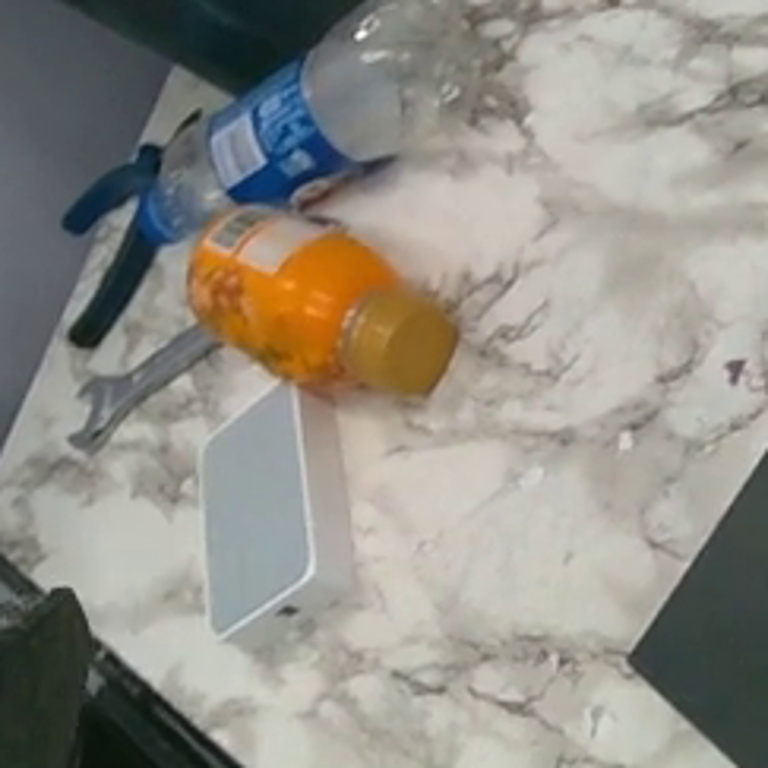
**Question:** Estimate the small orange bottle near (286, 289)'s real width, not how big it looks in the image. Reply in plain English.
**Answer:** Around 64 mm, I'd say.

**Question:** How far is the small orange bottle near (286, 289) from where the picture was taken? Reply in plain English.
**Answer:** 490 mm or so.

